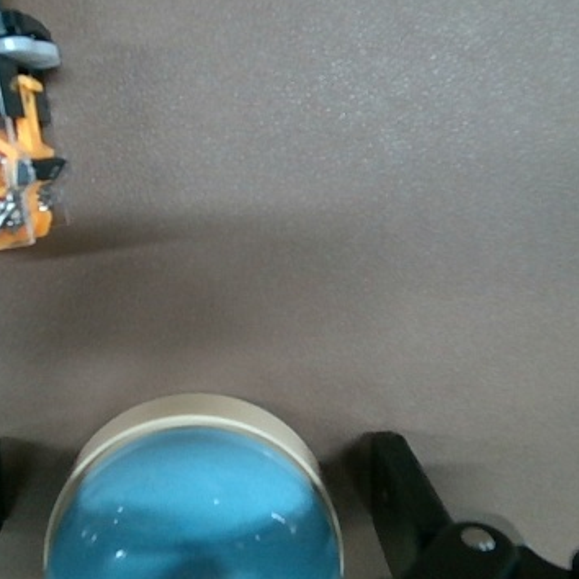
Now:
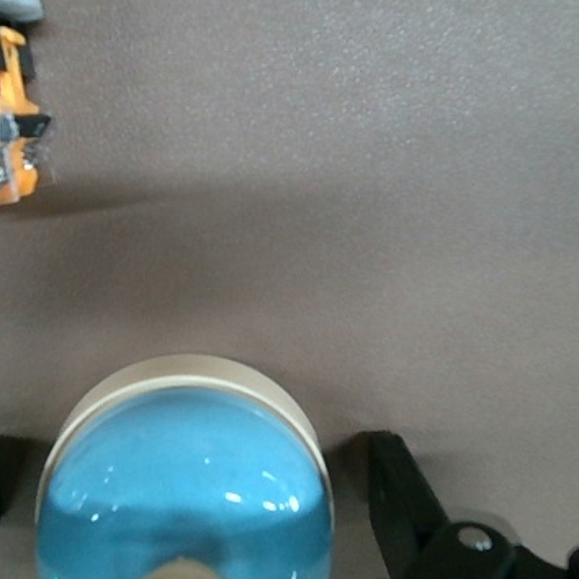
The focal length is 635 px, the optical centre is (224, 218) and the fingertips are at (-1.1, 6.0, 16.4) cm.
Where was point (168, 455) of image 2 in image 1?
[178, 496]
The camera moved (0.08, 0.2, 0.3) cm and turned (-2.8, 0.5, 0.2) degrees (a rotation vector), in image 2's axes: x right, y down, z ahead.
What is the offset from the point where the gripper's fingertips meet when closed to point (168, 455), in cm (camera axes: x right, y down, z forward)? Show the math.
Match in image 1: (178, 496)
Lens distortion: small
With the camera's turn undone = (178, 496) rotated by (2.8, -0.5, -0.2) degrees = (174, 460)
Parallax in x = 174 - 168 = 6 px, too small to triangulate
Depth ≈ 11.3 cm
Right of the camera = (x - centre x) * depth / focal length = (168 - 224) * 11.3 / 635 = -1.0 cm
Down from the camera = (y - centre y) * depth / focal length = (455 - 218) * 11.3 / 635 = 4.2 cm
Offset = (right, down, depth) - fingertips = (-1.0, 4.2, 11.3) - (-1.1, 6.0, 16.4) = (0.1, -1.8, -5.1) cm
Is that point where the fingertips would close? no
